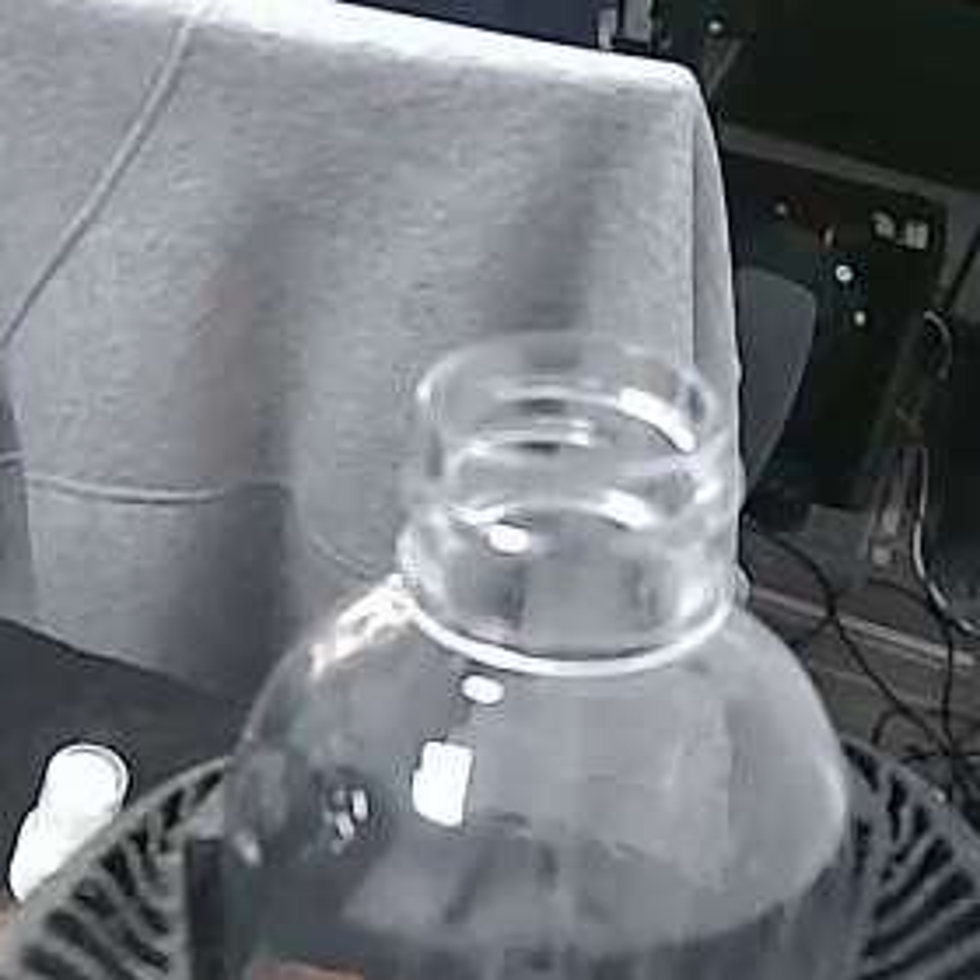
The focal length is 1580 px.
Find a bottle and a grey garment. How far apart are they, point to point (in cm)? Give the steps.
Bottle: at (85, 778), depth ≈ 36.0 cm
Grey garment: at (117, 236), depth ≈ 70.4 cm
Difference in the image plane ≈ 20.5 cm
Depth difference = 70.4 - 36.0 = 34.4 cm
Distance = √(difference in the image plane² + depth difference²) = √(20.5² + 34.4²) = 40.0 cm
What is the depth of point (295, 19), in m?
0.635
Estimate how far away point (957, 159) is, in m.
1.551
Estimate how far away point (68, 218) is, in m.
0.710
